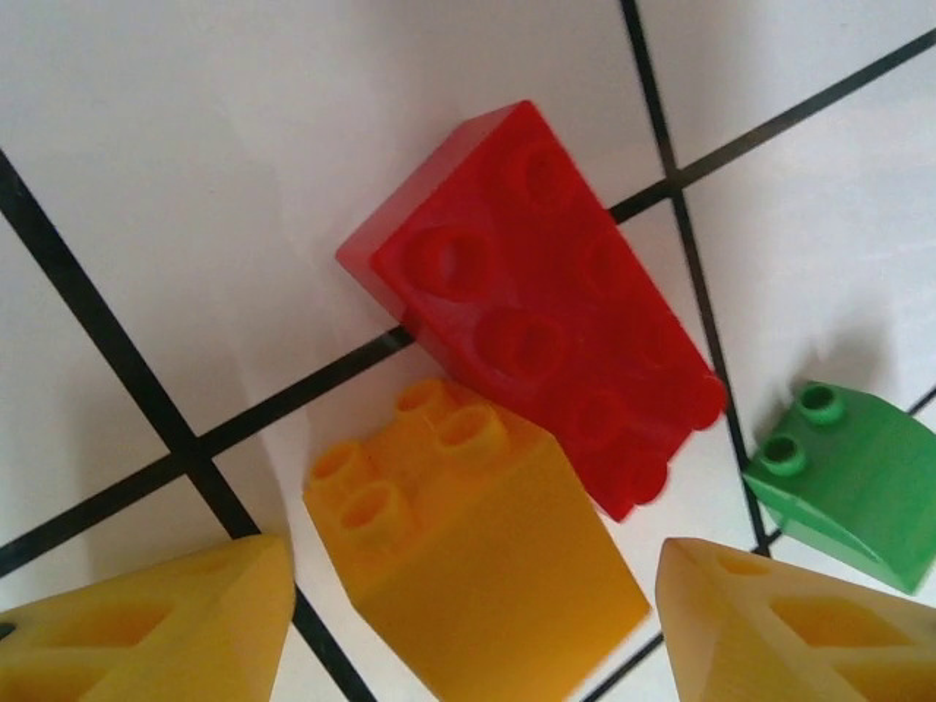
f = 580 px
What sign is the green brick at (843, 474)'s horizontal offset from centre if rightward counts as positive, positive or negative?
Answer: Positive
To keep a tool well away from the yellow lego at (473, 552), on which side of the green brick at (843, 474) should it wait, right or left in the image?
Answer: Right
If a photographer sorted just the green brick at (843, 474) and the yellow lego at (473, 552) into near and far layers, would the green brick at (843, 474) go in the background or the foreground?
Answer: The background
